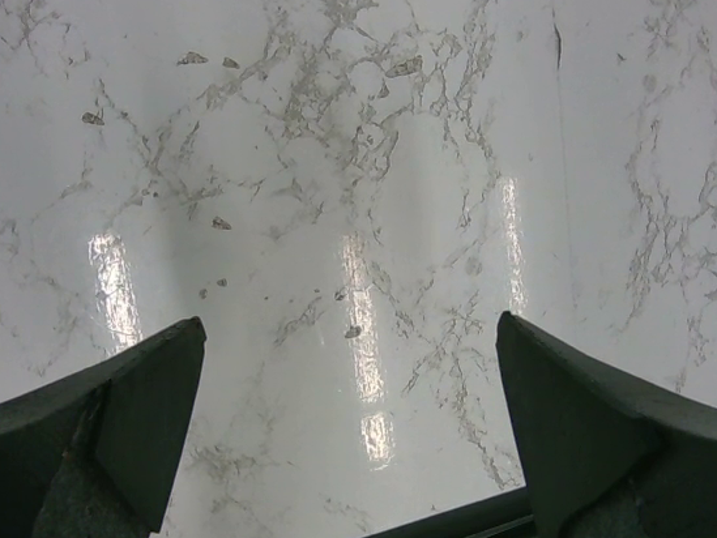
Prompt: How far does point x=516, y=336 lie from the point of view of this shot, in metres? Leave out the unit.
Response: 0.129

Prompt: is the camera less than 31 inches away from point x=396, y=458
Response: yes

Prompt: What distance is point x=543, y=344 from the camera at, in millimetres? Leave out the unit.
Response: 114

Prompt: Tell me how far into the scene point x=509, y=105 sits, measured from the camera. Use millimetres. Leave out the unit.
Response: 340

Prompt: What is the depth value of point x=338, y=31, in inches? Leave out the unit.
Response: 11.8

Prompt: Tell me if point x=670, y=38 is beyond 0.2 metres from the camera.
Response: yes

